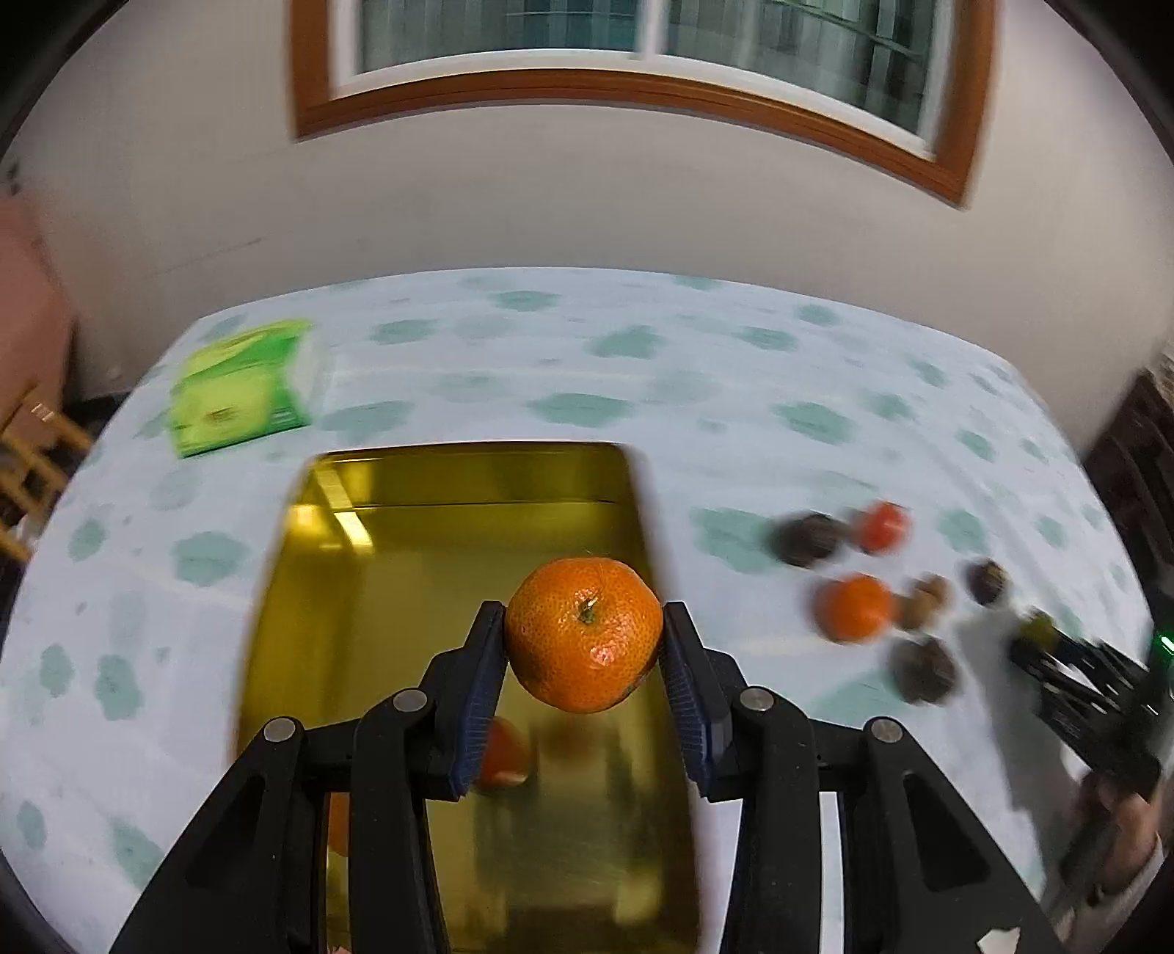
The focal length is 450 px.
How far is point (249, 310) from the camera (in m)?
0.430
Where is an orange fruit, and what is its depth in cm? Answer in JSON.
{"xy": [503, 756], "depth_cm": 15.5}
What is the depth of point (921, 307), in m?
0.847
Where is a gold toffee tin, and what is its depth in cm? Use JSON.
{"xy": [441, 529], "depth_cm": 24.4}
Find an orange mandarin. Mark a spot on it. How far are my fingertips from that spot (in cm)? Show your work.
Where the fingertips would meet: at (583, 617), depth ≈ 13.1 cm
Orange mandarin: at (584, 635), depth ≈ 10.0 cm
Forward = object depth - fingertip depth = 10.0 - 13.1 = -3.1 cm
Right of the fingertips ≈ 0.0 cm
Down from the fingertips ≈ -0.4 cm
Straight-line distance = √(forward² + right² + down²) = √((-3.1)² + 0.0² + (-0.4)²) = 3.1 cm
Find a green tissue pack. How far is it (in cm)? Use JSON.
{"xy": [239, 386], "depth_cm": 25.0}
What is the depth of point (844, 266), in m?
0.816
